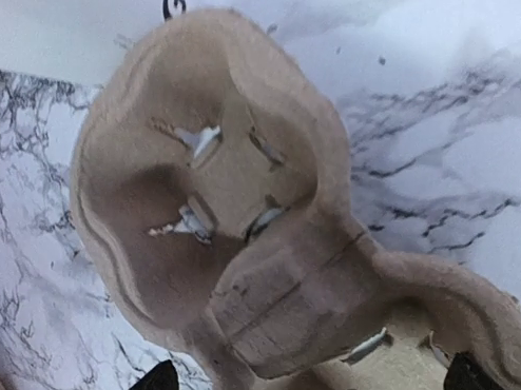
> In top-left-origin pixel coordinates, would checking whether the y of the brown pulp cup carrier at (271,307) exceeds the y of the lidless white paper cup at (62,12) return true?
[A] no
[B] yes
B
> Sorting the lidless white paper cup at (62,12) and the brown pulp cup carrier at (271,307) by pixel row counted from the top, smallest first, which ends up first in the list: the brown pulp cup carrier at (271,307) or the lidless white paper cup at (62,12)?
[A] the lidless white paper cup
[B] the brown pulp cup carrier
A
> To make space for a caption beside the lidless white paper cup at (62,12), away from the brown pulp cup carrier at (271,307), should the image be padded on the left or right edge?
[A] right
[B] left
B
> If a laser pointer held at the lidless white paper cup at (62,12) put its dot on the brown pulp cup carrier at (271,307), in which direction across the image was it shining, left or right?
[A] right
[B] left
A
